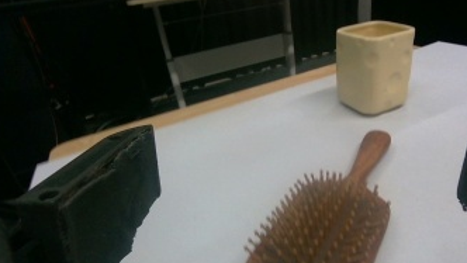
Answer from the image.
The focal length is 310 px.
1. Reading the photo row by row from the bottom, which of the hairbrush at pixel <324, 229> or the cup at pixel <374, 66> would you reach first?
the hairbrush
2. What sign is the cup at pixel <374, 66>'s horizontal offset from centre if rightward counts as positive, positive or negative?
positive
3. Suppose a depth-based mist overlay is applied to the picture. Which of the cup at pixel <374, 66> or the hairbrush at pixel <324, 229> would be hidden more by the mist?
the cup
